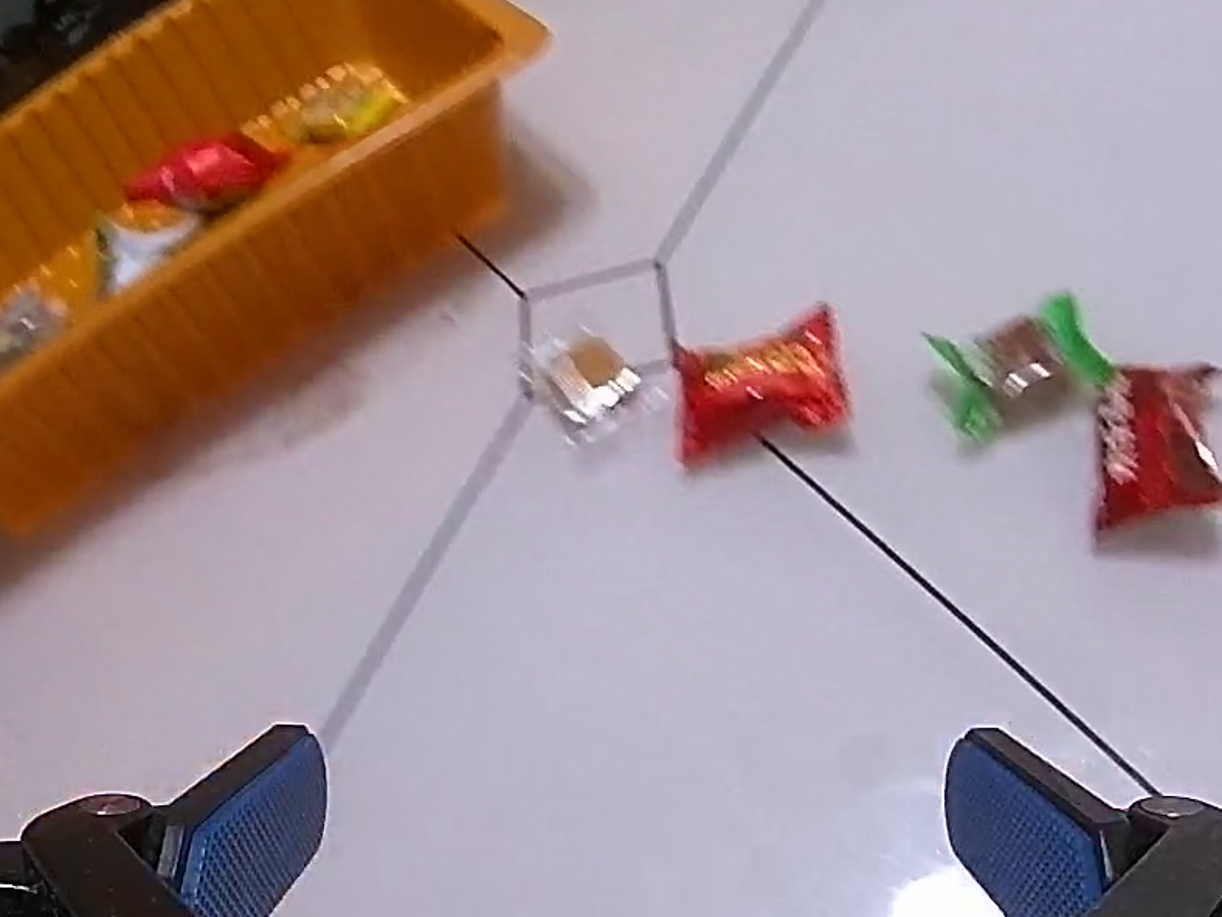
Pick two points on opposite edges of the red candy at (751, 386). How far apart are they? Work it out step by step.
True size: about 4.2 cm
Edge pixels: (681, 404), (839, 364)
Size in the image = sqrt((839 - 681)^2 + (404 - 364)^2) = 163 px
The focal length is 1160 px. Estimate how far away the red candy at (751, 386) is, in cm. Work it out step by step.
Distance from the camera = focal length * true size / size in the image = 1160 * 4.2 / 163 = 29.9 cm
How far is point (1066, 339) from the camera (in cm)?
28.0
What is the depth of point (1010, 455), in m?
0.285
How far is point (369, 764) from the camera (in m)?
0.281
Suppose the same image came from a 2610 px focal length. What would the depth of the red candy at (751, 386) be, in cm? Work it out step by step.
Distance from the camera = focal length * true size / size in the image = 2610 * 4.2 / 163 = 67.3 cm
